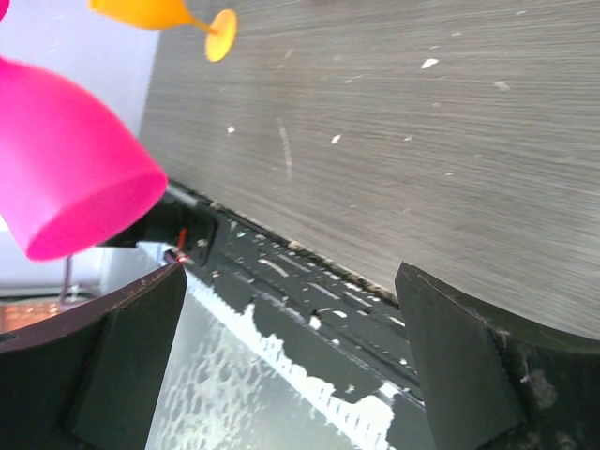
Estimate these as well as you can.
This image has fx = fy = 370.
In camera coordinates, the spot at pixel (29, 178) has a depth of 17.2 cm.
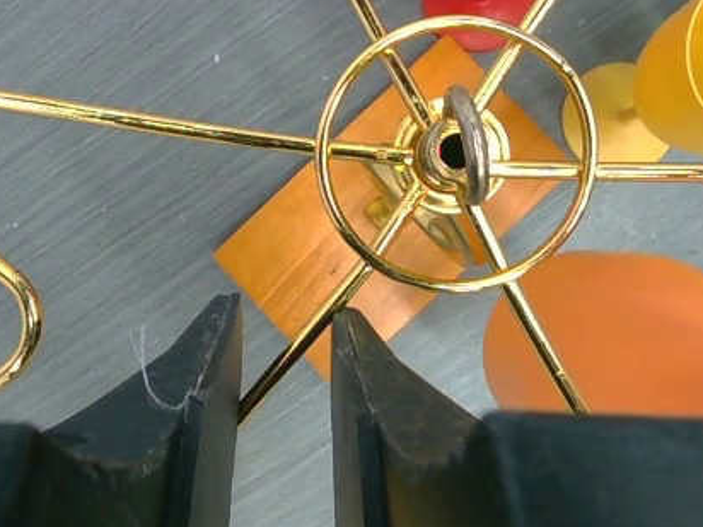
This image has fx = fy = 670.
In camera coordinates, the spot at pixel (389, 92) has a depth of 44.1 cm.
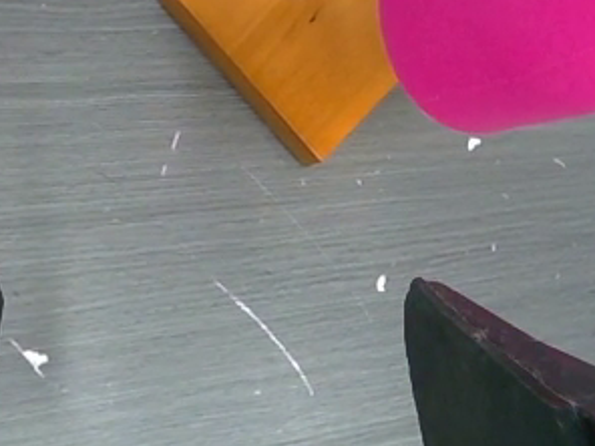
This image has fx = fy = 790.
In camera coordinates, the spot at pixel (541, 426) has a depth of 9.3 cm.
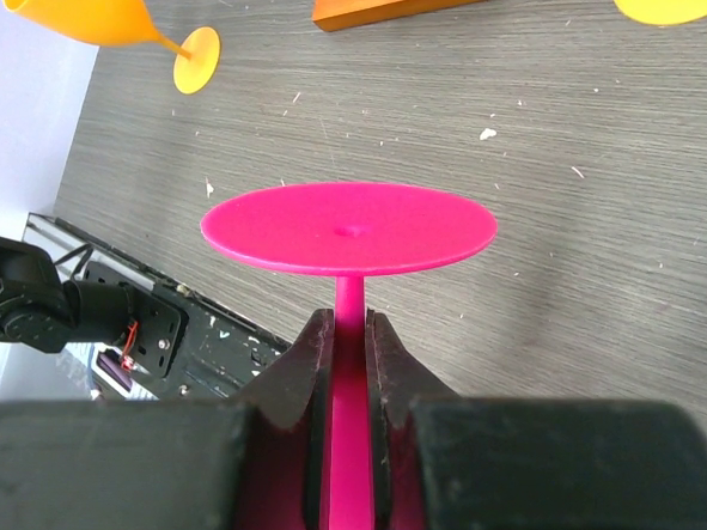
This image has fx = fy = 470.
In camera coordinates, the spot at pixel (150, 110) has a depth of 54.9 cm.
